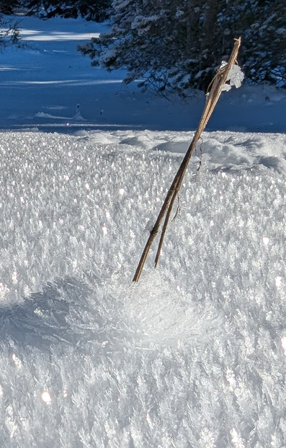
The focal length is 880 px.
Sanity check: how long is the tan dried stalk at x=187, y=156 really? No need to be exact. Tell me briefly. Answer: I'd put the tan dried stalk at x=187, y=156 at 185 mm.
